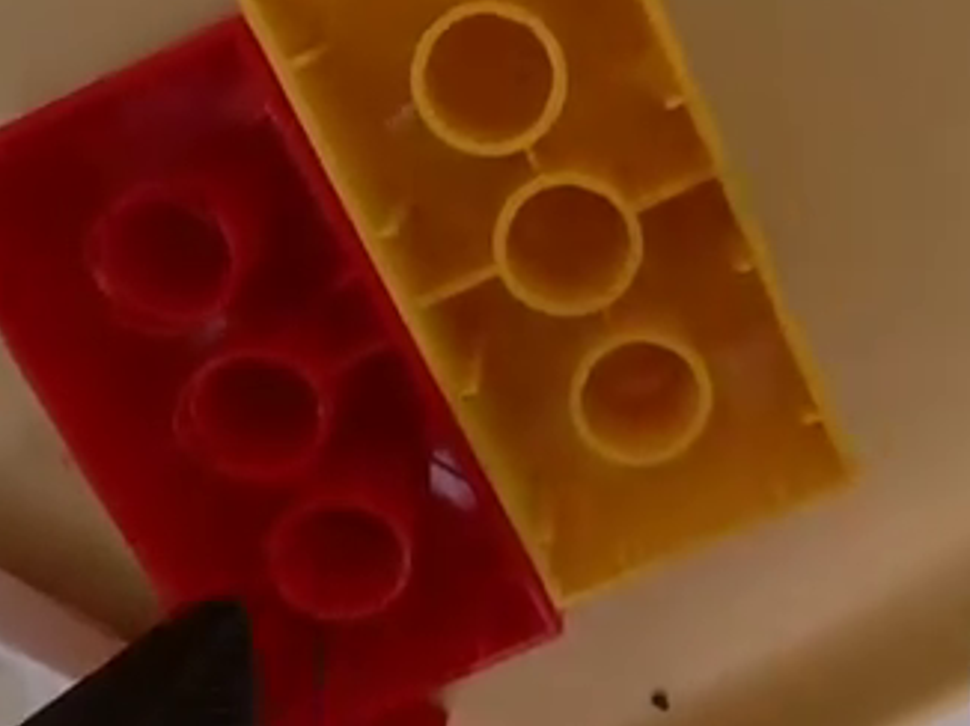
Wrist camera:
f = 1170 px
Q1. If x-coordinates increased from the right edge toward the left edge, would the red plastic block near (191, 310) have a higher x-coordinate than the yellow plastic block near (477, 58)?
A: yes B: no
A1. A

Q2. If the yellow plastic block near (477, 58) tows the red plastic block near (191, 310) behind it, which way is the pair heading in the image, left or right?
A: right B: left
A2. A

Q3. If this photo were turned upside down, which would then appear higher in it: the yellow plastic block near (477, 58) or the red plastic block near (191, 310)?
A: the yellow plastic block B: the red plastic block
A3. B

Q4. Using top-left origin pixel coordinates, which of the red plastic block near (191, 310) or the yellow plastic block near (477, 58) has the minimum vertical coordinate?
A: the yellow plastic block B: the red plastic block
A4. A

